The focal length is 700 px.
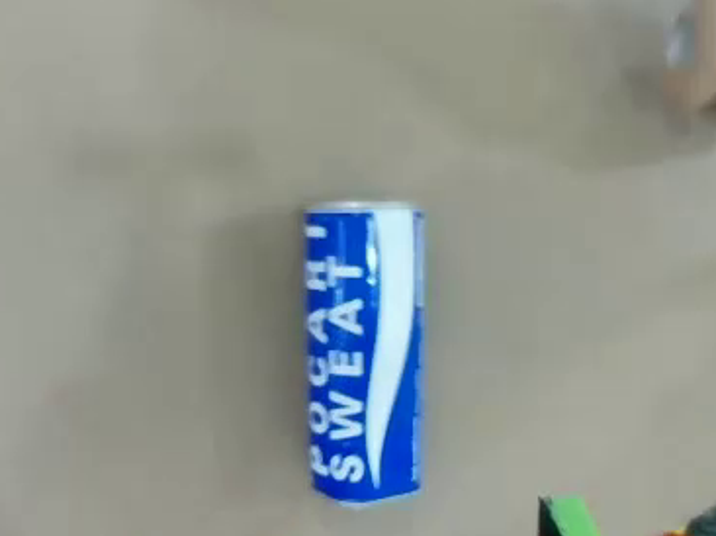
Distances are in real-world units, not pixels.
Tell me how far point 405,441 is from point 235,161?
15.1cm

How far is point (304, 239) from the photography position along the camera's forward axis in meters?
0.339

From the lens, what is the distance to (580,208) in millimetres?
387

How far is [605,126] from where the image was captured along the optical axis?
0.390 meters

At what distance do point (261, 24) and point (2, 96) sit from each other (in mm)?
126

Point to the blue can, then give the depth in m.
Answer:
[362, 351], 0.295 m

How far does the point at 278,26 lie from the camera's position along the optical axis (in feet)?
1.077

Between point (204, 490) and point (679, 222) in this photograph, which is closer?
point (204, 490)

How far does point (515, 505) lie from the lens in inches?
15.30

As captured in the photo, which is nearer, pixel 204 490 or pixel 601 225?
pixel 204 490

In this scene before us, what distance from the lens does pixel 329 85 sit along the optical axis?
1.108 ft

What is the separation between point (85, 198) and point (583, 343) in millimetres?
281

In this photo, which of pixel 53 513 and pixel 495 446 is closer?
pixel 53 513

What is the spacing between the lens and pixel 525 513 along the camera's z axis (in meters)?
0.392

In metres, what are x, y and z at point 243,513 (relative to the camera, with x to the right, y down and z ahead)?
(-0.058, 0.124, 0.338)

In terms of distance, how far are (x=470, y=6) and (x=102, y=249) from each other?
225mm

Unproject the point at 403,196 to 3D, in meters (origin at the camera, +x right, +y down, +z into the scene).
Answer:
(0.023, -0.036, 0.353)

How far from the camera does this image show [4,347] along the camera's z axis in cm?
29.8
